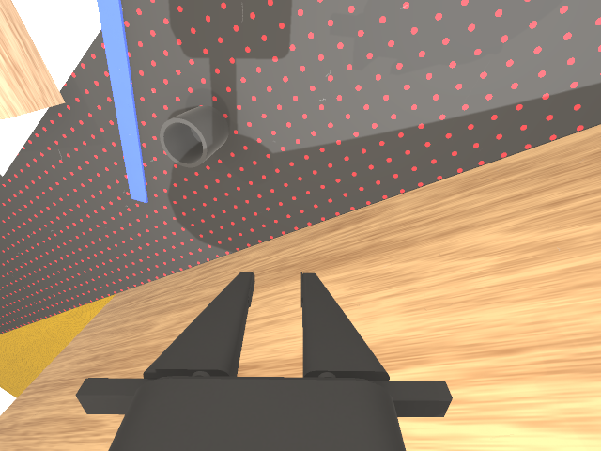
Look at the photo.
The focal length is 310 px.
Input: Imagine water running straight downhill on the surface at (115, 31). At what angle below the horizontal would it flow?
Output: 0 deg.
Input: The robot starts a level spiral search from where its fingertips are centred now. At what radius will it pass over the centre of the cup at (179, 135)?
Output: 5 in.
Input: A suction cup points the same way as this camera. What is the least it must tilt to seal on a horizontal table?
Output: 36 deg.
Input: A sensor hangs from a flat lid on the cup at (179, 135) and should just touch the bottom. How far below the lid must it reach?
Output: 2 in.
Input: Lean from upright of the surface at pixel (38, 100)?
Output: 0 deg.
